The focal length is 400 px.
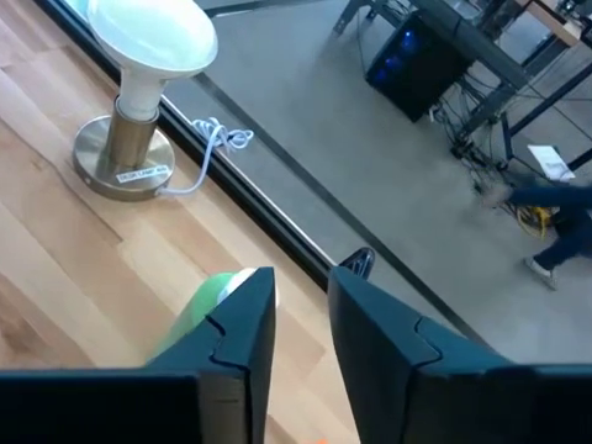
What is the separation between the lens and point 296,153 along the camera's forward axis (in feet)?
6.31

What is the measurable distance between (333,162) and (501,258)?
1.07m

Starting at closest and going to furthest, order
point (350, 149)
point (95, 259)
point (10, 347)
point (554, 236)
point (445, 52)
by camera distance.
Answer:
point (10, 347)
point (95, 259)
point (350, 149)
point (445, 52)
point (554, 236)

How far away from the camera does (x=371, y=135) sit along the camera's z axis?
2322 mm

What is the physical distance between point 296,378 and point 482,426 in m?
0.34

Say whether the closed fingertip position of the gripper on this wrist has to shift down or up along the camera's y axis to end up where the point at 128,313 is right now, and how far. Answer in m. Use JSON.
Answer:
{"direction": "down", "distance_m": 0.059}

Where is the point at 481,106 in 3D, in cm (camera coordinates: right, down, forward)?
(119.0, -74.3, 264.4)

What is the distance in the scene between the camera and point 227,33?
2.20 meters

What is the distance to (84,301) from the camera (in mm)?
314

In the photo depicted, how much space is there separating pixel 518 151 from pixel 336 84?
54.48 inches

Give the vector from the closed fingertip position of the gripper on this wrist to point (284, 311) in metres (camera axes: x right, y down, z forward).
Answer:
(-0.016, 0.071, 0.290)

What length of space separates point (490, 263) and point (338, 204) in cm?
92.3

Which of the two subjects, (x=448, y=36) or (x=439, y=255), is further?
(x=448, y=36)

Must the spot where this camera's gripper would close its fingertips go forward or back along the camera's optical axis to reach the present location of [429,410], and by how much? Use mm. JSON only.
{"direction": "back", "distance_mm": 52}

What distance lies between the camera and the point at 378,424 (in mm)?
76

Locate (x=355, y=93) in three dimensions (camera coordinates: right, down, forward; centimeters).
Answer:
(36.4, -79.4, 249.5)

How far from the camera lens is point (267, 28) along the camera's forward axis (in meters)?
2.43

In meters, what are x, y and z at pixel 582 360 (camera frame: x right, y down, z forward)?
(1.418, 0.688, 2.070)

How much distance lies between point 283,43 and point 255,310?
2588mm

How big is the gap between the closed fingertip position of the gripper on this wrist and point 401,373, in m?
0.05

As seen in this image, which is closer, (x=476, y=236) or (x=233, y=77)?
(x=233, y=77)

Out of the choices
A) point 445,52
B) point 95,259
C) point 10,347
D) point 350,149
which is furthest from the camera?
point 445,52

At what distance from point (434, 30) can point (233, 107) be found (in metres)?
1.27

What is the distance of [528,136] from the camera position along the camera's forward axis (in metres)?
3.04

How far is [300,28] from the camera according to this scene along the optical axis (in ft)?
8.59

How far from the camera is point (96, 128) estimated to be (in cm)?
38.7

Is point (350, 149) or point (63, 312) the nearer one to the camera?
point (63, 312)
